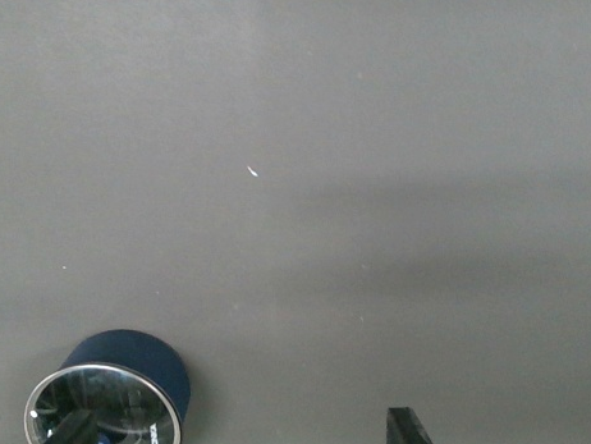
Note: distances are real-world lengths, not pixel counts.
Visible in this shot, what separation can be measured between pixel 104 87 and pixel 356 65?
0.835ft

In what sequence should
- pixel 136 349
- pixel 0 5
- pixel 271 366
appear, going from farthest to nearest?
pixel 271 366 → pixel 136 349 → pixel 0 5

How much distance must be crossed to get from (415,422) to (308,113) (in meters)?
0.415

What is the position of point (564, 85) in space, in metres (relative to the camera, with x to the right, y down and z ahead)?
(0.267, -0.136, 0.511)

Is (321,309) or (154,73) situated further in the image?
(321,309)

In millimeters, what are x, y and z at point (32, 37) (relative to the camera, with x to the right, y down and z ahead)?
(-260, -182, 489)

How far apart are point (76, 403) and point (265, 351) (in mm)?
221

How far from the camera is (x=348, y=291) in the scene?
0.572 metres

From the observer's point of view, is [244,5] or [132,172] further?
[132,172]

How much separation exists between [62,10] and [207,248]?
0.277 metres

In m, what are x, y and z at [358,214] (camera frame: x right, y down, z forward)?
(0.068, -0.008, 0.546)

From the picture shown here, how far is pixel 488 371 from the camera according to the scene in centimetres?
60.5

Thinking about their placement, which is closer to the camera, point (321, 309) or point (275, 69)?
point (275, 69)

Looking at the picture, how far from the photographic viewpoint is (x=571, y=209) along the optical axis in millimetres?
547

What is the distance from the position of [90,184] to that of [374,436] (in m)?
0.466

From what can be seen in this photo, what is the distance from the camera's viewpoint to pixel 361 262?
0.562 m

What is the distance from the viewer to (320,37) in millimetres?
494

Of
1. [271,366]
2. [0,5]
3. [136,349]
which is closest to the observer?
[0,5]

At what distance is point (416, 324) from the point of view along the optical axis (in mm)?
585

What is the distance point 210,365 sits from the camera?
59.8 cm

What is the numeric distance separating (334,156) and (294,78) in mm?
88

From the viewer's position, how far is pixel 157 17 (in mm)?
487

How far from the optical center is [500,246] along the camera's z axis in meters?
0.559
